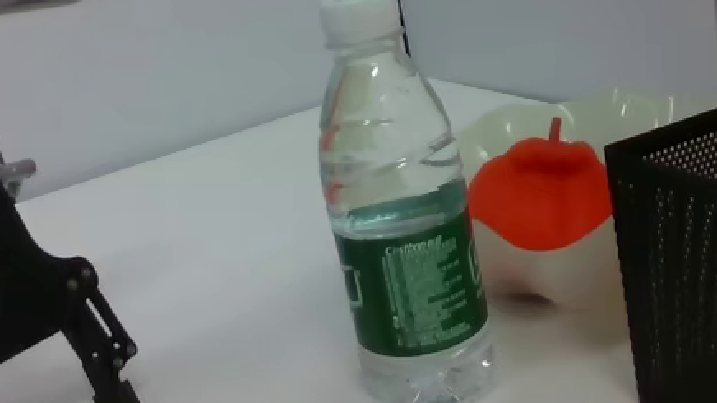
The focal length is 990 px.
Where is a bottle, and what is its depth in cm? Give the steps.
Location: (390, 163)
Edges: (329, 211), (465, 186)
Span in pixels = √((465 - 329)² + (211 - 186)²) = 138 px
Physical span ≈ 5.7 cm
Distance = focal length × physical span / span in pixels = 990 × 5.7 / 138 = 40.9 cm
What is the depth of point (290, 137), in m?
0.90
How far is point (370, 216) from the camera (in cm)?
40.3
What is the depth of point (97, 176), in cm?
91.2
